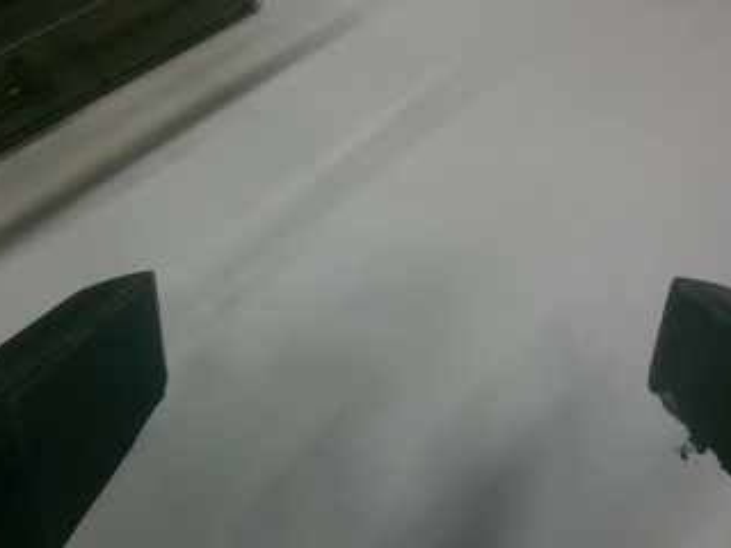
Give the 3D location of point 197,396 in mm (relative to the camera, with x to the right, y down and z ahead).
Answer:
(-46, 34, 136)

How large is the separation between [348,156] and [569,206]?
7.9 centimetres

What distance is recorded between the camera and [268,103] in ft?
0.65

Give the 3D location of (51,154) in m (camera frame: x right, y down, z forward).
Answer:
(-0.119, -0.046, 0.186)

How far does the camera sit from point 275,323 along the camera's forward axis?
0.485 ft

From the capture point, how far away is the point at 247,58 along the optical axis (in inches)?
8.42

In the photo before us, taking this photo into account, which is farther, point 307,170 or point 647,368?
point 307,170

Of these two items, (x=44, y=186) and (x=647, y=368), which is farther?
(x=44, y=186)

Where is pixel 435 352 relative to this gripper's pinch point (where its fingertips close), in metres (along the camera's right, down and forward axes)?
(0.011, 0.015, 0.028)

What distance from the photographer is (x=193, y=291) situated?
15.4 cm

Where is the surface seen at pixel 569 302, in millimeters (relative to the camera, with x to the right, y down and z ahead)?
(61, 9, 149)

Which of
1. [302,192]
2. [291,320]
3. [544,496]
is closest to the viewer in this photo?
[544,496]

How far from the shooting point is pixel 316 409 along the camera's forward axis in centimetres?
13.4

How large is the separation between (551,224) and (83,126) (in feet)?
0.59

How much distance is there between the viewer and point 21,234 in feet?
0.55

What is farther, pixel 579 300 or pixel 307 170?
pixel 307 170

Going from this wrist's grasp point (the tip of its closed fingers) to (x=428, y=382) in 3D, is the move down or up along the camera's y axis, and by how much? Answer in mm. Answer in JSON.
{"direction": "down", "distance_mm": 22}

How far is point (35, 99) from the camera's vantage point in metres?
0.18

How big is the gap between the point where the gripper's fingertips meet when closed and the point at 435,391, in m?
0.04

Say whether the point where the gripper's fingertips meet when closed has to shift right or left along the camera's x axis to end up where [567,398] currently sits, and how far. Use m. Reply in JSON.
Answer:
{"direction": "right", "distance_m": 0.046}

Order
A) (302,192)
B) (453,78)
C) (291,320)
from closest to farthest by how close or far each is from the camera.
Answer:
(291,320), (302,192), (453,78)

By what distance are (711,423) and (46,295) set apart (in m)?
0.17

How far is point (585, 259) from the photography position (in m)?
0.16

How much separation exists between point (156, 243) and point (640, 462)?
156 mm

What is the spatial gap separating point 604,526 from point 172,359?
12.1 centimetres

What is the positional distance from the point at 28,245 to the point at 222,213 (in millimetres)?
65

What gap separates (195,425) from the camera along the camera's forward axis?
0.434 feet
